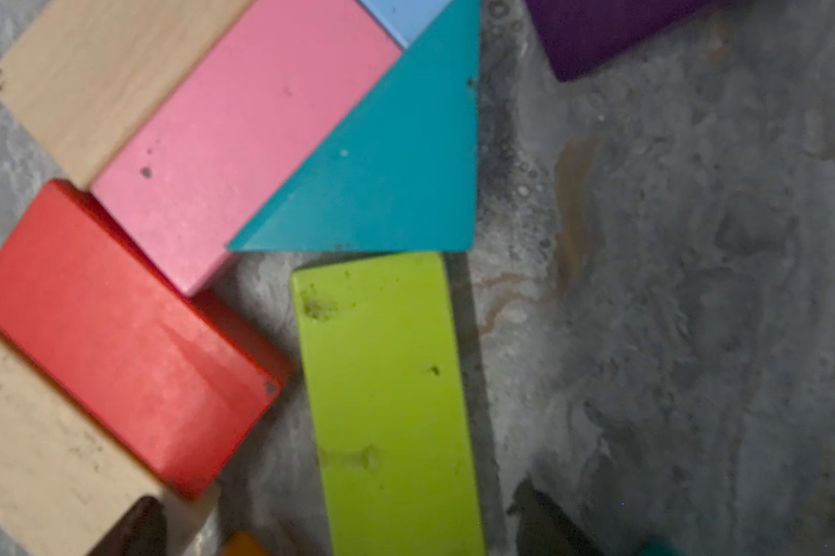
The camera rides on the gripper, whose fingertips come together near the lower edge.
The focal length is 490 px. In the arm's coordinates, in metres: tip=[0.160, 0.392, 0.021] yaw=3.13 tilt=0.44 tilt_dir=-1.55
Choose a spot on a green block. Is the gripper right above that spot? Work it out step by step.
Green block: at (387, 415)
Going straight down, the gripper lands at: (348, 523)
Gap right in the picture ≈ 0.007 m
Gap up in the picture ≈ 0.020 m
Picture right, in the arm's axes = (cos(yaw), sin(yaw)) = (cos(3.13), sin(3.13)) = (-1.000, 0.012)
Picture up, in the arm's axes = (-sin(yaw), cos(yaw)) = (-0.012, -1.000)
Move = gap right * picture right + gap up * picture up = 0.007 * (-1.000, 0.012) + 0.020 * (-0.012, -1.000) = (-0.007, -0.020) m
Goal = tip + move = (0.160, 0.392) + (-0.007, -0.020) = (0.153, 0.372) m
Length of the move = sqrt((-0.007)^2 + (-0.020)^2) = 0.021 m
Lined up (within 0.02 m)? 0.021 >= 0.02, so no
